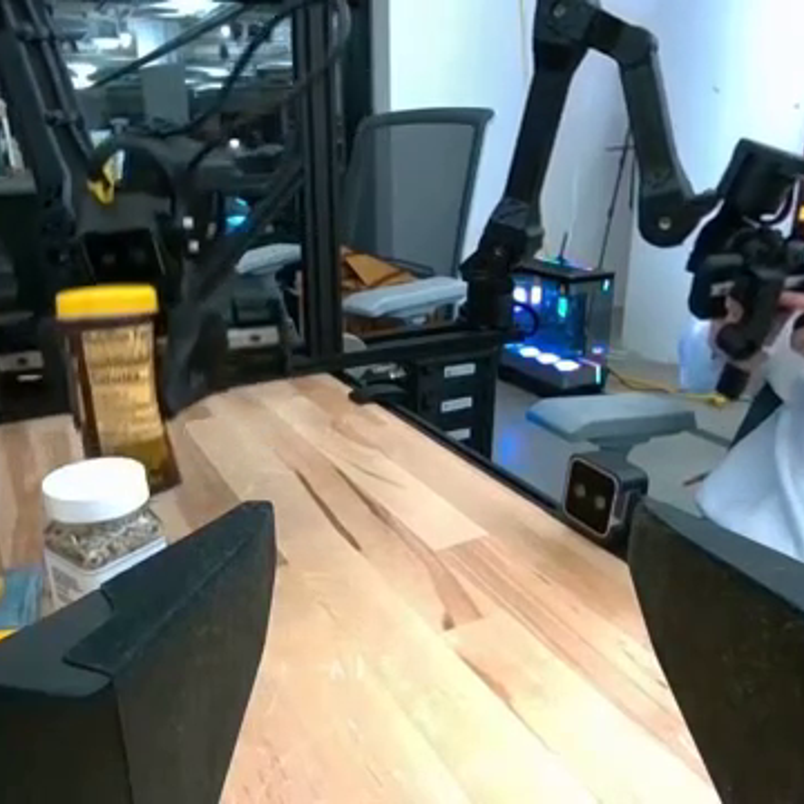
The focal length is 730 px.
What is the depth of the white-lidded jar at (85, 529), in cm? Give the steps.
Physical size: about 4.6 cm
Edges: (45, 540), (151, 513)
Apparent size = sqrt((151 - 45)^2 + (540 - 513)^2) = 109 px
Distance = focal length * physical size / apparent size = 730 * 4.6 / 109 = 30.8 cm
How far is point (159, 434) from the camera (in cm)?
39.6
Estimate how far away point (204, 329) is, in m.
0.427
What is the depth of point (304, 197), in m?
0.759
